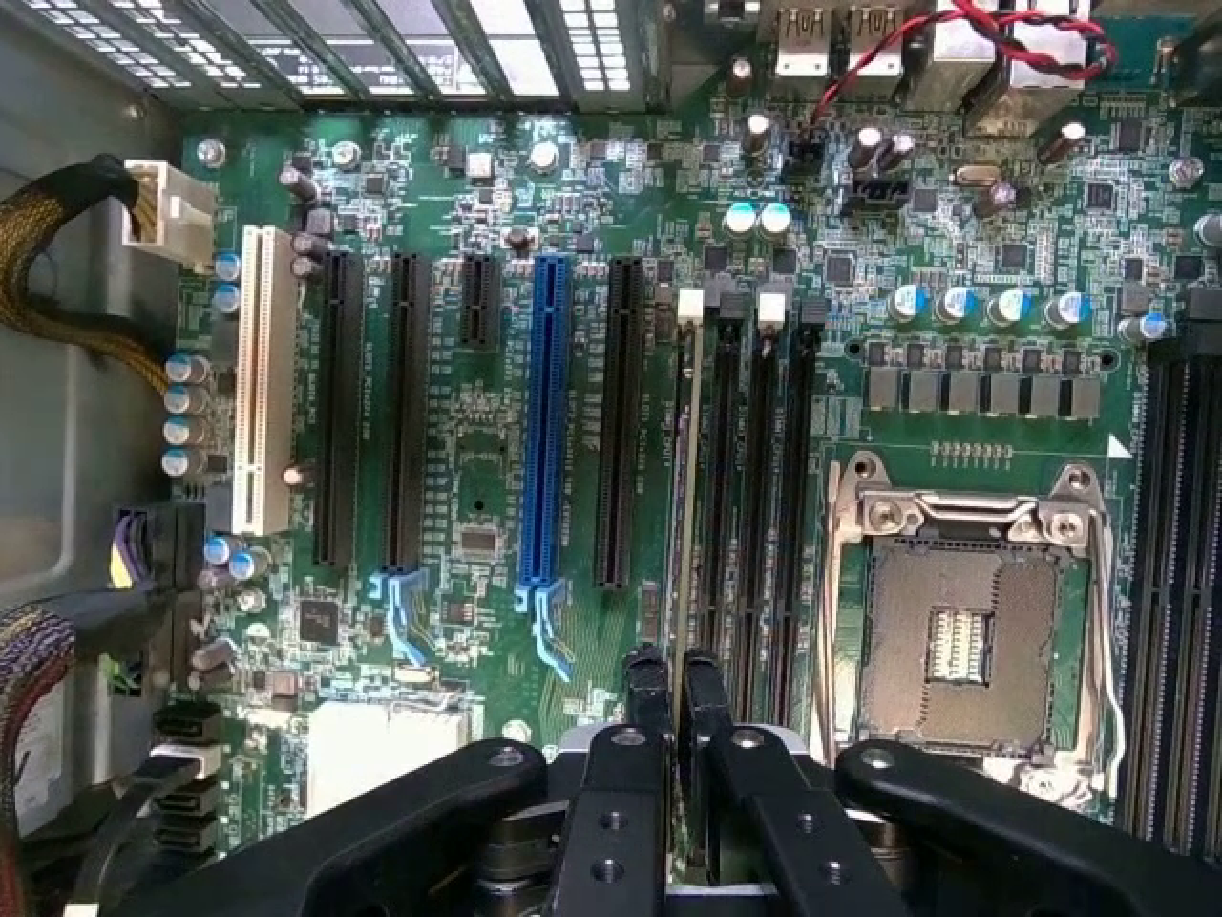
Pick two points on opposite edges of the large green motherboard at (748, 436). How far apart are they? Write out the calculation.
True size ≈ 23.7 cm
Endpoints: (292, 456), (1143, 419)
Apparent size = √((1143 - 292)² + (456 - 419)²) = 852 px
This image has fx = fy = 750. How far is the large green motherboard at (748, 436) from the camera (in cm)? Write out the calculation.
Depth = focal length · true size / apparent size = 750 · 23.7 / 852 = 20.9 cm
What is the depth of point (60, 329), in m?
0.184
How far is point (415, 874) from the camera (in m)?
0.088
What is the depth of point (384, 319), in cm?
21.8
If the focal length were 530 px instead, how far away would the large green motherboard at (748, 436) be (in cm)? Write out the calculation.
Depth = focal length · true size / apparent size = 530 · 23.7 / 852 = 14.7 cm
